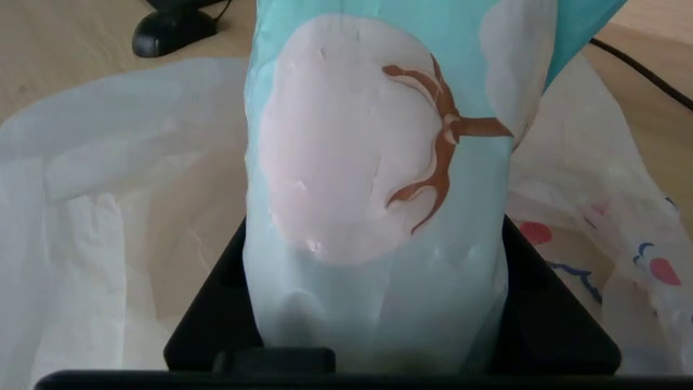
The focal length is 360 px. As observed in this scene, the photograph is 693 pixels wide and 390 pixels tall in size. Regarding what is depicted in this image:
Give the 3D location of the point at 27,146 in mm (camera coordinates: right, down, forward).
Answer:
(-207, -32, 230)

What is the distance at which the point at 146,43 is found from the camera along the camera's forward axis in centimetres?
34.6

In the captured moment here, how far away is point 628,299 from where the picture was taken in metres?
0.158

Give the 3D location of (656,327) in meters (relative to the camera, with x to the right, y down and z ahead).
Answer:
(0.127, 0.054, 0.148)

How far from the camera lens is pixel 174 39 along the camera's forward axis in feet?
1.169

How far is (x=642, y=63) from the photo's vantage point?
303 mm

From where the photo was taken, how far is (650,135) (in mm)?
246

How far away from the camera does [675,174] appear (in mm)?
227

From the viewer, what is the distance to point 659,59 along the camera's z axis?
297 millimetres

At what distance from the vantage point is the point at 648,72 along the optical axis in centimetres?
29.6

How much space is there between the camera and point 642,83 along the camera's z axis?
28.0 centimetres

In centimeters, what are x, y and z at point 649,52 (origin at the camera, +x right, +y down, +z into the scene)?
(25.8, -12.3, 30.5)
